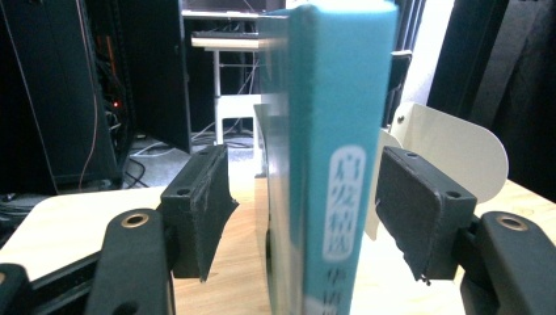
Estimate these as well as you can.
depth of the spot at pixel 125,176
around 159 cm
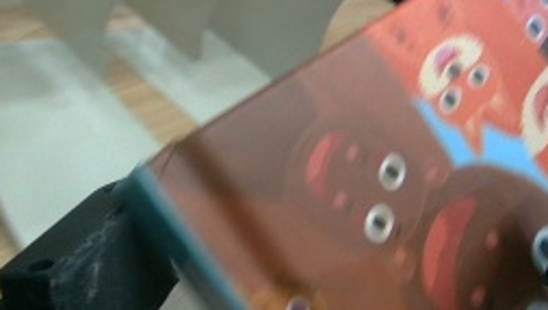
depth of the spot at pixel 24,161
around 22 cm
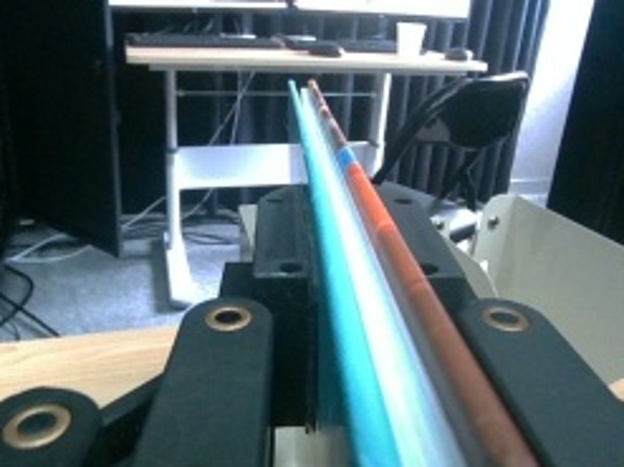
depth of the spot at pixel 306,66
around 148 cm
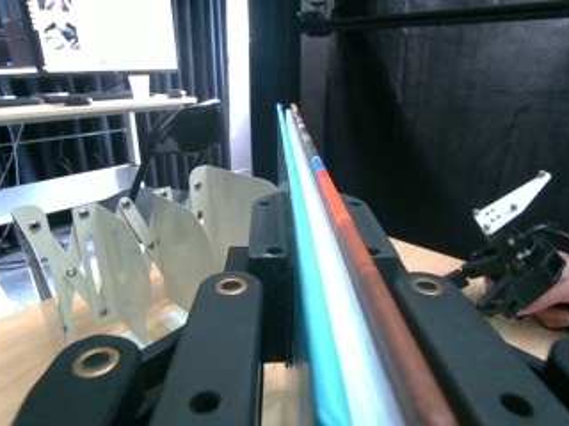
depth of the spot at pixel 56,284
around 36 cm
